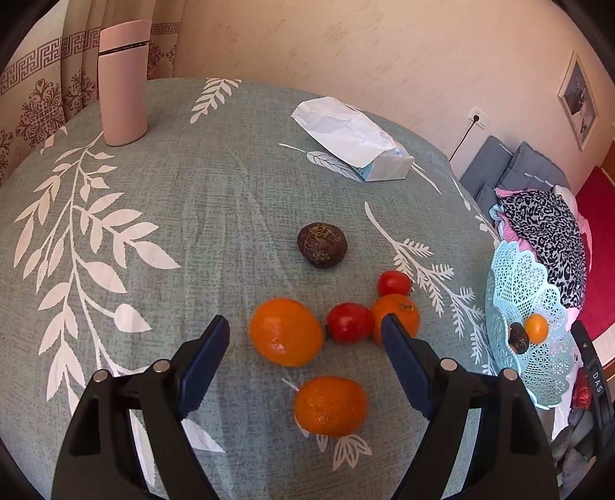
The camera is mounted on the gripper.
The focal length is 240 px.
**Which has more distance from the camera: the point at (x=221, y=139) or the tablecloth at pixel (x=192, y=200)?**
point at (x=221, y=139)

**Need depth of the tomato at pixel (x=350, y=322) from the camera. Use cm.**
13.9

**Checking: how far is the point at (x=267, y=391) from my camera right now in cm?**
12.1

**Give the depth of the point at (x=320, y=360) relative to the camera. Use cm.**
14.2

